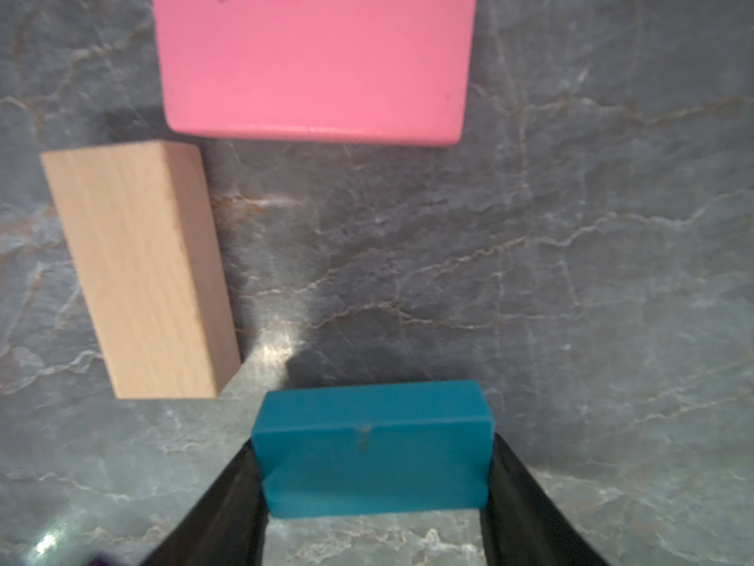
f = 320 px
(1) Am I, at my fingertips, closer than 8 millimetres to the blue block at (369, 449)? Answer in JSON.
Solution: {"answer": false}
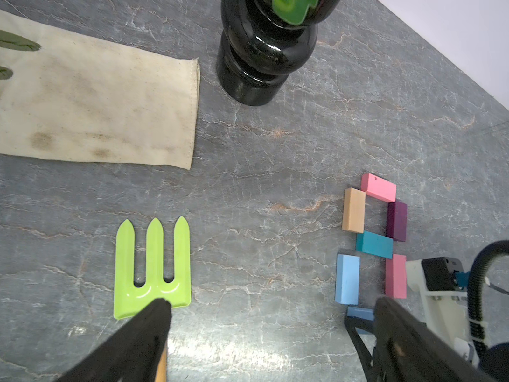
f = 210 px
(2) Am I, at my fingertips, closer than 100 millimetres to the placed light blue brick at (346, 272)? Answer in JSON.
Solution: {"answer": false}
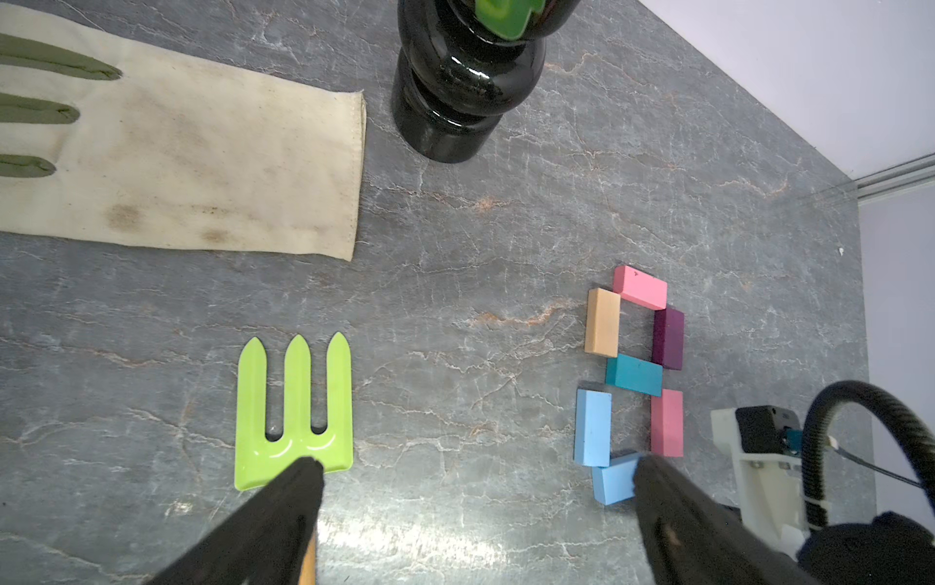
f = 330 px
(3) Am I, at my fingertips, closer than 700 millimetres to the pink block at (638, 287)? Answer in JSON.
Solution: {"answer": true}
